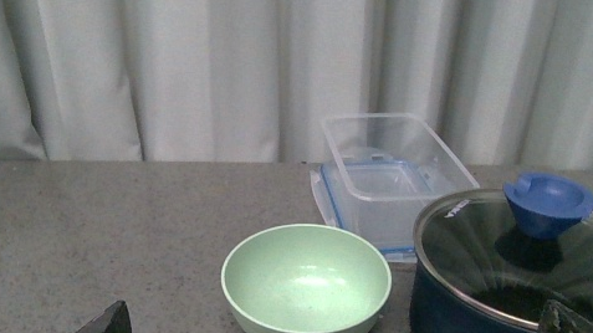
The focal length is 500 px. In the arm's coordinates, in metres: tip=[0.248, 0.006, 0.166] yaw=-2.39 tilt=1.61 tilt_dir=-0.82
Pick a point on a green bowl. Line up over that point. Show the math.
Green bowl: at (308, 287)
Where the gripper would land: below the image
Gap right in the image ≈ 0.007 m
Gap up in the image ≈ 0.288 m
Image right, in the arm's axes = (cos(yaw), sin(yaw)) = (cos(-2.39), sin(-2.39)) = (-0.731, -0.683)
Image up, in the arm's axes = (-sin(yaw), cos(yaw)) = (0.683, -0.731)
Move = gap right × image right + gap up × image up = 0.007 × (-0.731, -0.683) + 0.288 × (0.683, -0.731) = (0.192, -0.215) m
Goal = tip + move = (0.248, 0.006) + (0.192, -0.215) = (0.440, -0.209) m
Length of the move = √(0.192² + (-0.215)²) = 0.288 m
Lined up already (within 0.02 m)? 0.288 ≥ 0.02, so no
